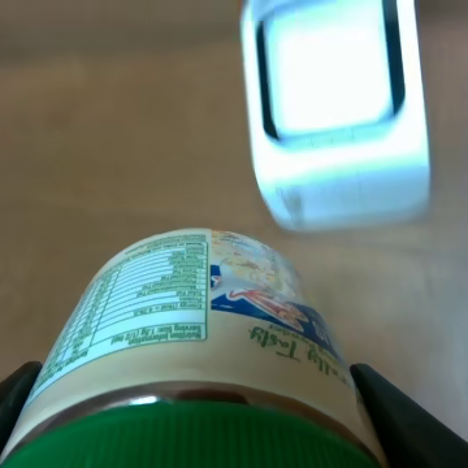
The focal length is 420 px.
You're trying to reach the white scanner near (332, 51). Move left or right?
right

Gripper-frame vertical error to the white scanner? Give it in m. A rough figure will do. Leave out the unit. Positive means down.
-0.07

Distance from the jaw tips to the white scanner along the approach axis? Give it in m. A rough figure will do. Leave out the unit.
0.16

